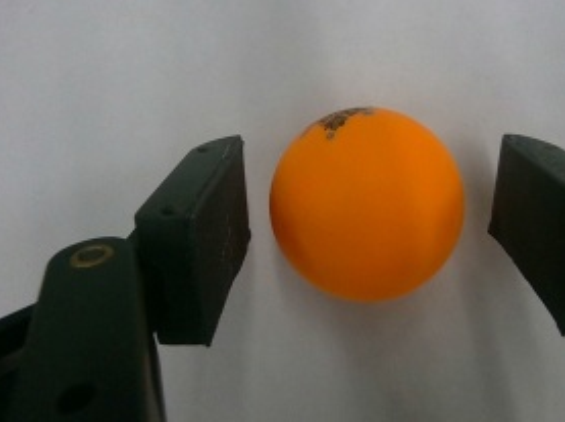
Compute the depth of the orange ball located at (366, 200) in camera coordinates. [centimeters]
approx. 8.5 centimeters

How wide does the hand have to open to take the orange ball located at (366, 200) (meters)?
approx. 0.039 meters

